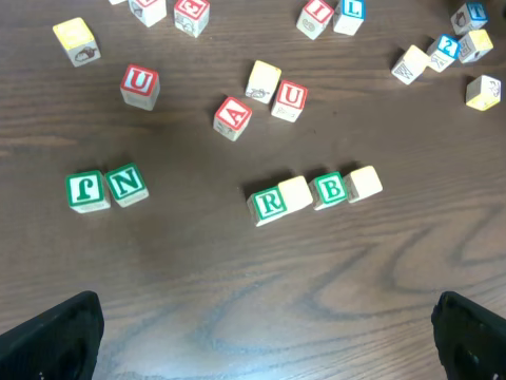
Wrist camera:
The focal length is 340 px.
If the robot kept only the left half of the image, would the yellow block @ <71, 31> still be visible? yes
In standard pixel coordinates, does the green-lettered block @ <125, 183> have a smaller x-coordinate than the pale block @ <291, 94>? yes
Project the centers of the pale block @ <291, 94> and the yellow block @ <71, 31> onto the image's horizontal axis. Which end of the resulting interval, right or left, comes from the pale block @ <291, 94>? right
